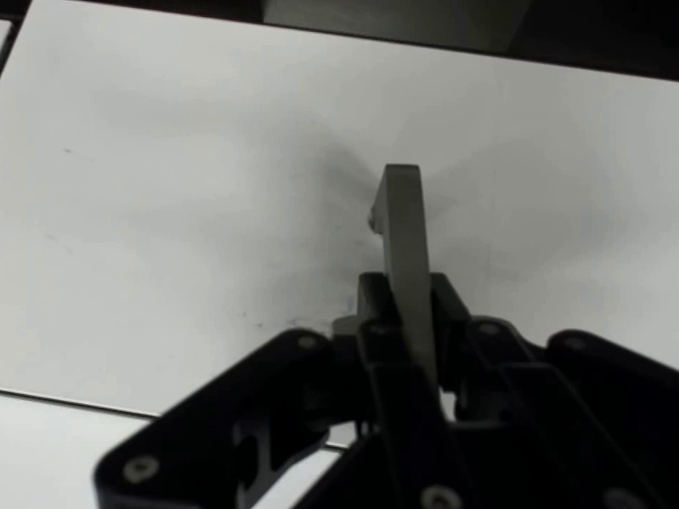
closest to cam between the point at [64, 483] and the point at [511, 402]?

The point at [511, 402] is closest.

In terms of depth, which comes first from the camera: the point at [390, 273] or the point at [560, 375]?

The point at [560, 375], I think.

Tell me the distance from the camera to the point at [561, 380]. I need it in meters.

That's 0.102 m.

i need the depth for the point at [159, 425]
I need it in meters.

It's 0.091 m away.

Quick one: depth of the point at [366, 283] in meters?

Estimated at 0.164 m.

